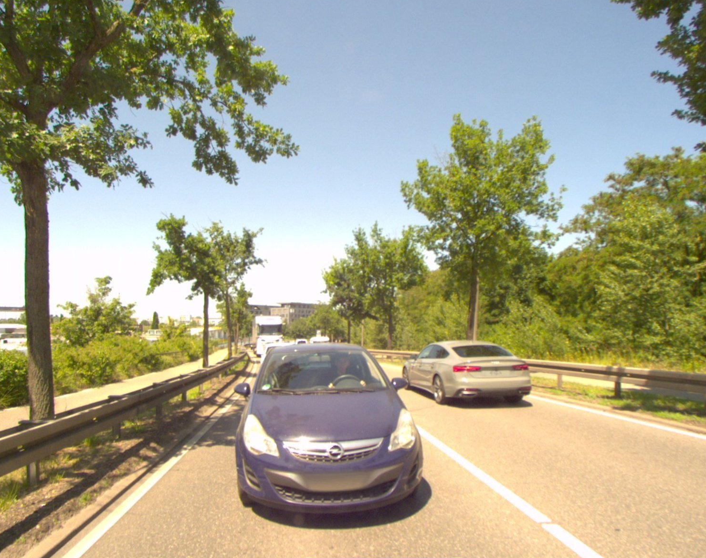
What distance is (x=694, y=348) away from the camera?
1915 cm

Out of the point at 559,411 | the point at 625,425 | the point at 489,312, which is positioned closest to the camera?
the point at 625,425

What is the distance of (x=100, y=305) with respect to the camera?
21471mm

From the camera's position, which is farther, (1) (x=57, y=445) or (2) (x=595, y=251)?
(2) (x=595, y=251)

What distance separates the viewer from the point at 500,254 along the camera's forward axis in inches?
817

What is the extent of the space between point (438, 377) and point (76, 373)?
10520 millimetres

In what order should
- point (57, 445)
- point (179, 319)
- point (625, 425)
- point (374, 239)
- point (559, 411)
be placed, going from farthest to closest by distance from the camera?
point (179, 319) → point (374, 239) → point (559, 411) → point (625, 425) → point (57, 445)

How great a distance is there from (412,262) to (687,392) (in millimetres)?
21143

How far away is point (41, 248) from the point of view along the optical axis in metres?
5.13

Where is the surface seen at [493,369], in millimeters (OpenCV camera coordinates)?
(2449, 1613, 7826)

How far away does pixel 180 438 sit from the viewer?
21.7ft

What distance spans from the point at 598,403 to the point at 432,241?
9175 millimetres

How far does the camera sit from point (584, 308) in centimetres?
3165

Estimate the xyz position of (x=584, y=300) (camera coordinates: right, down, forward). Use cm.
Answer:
(1560, 165, 3152)

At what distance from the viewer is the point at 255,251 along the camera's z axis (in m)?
30.4

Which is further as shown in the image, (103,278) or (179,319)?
(179,319)

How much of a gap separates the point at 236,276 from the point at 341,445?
26.2m

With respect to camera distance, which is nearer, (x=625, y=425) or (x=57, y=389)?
(x=625, y=425)

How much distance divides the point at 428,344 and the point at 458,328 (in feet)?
39.6

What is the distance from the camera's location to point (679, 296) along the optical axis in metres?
23.3

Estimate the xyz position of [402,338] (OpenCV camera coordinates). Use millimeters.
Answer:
(5081, 6478, 47154)

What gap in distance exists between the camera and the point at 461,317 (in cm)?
3555

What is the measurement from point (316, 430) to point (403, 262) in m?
25.7
